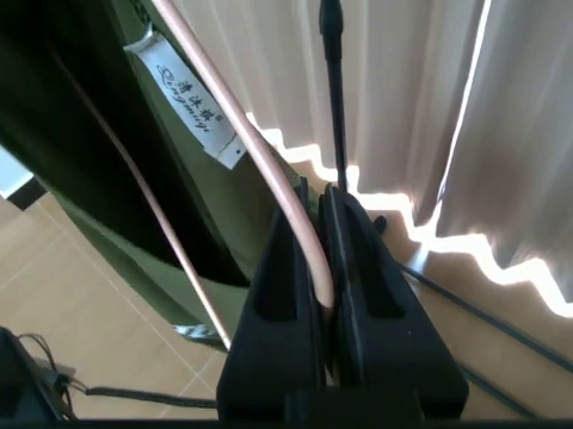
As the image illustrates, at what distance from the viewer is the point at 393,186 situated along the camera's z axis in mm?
1207

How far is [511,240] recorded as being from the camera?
42.26 inches

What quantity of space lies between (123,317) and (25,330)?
392mm

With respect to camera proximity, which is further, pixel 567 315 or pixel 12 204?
pixel 12 204

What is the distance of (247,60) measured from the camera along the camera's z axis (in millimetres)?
1170

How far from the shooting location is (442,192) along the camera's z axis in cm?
110.1

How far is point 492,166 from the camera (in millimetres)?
899

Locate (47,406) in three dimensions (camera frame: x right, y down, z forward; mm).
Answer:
(-256, 206, 414)

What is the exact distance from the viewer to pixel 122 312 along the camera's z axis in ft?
4.378

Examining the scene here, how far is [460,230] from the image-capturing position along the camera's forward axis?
3.858 ft

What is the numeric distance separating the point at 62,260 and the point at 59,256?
3.0 centimetres

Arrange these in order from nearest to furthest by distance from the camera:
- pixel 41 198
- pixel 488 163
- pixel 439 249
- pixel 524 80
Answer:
pixel 524 80 → pixel 488 163 → pixel 439 249 → pixel 41 198

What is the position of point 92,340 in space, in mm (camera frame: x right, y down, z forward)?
(-653, 424, 1309)

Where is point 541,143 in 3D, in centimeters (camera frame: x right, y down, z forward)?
(51.8, -14.4, 78.6)

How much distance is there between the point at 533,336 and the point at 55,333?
1.497 metres

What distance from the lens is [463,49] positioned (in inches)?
28.16

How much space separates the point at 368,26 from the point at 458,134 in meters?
0.316

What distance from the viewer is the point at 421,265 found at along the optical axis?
1.182 metres

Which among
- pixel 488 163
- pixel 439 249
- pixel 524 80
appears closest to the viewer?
pixel 524 80

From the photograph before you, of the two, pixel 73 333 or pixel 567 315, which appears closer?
pixel 567 315

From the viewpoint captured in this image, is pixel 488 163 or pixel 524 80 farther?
pixel 488 163

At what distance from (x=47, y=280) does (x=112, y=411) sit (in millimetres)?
605

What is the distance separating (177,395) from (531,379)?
0.964 metres
